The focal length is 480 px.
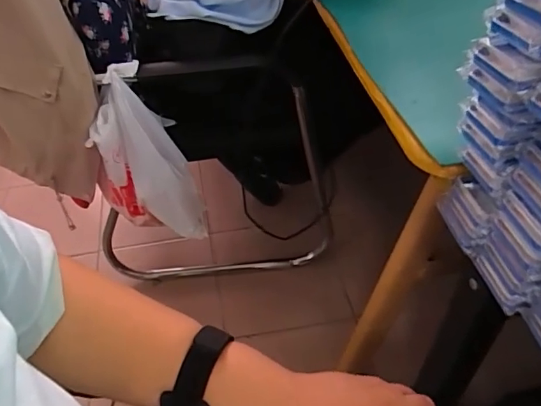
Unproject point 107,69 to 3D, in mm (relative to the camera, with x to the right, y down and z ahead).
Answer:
(-292, -240, 810)

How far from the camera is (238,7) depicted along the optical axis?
84.4cm

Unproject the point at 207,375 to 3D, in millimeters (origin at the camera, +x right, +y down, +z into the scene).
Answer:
(-45, 116, 342)

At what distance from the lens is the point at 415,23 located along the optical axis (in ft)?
2.485

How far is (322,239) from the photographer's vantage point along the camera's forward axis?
1.185 metres

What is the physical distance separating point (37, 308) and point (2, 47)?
579 millimetres

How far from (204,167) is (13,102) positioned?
1.892 feet

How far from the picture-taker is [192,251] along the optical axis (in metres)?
1.339

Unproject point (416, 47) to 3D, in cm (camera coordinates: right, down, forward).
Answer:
(23.5, -25.6, 77.7)

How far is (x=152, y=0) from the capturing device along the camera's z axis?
921 millimetres

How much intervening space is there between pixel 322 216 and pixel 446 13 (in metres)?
0.527

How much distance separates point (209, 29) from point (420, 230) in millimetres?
512

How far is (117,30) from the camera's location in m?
0.812

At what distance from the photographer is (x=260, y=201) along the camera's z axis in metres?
1.330

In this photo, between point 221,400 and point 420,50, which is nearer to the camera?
point 221,400

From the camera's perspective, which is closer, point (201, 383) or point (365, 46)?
point (201, 383)

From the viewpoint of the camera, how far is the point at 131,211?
974mm

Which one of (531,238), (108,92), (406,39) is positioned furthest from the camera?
(108,92)

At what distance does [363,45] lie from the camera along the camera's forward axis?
784 millimetres

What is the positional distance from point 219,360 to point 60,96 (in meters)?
0.612

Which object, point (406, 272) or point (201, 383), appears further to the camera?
point (406, 272)

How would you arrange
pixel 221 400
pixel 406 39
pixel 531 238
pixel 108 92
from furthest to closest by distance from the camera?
pixel 108 92
pixel 406 39
pixel 531 238
pixel 221 400

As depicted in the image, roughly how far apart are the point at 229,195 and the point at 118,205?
0.400m
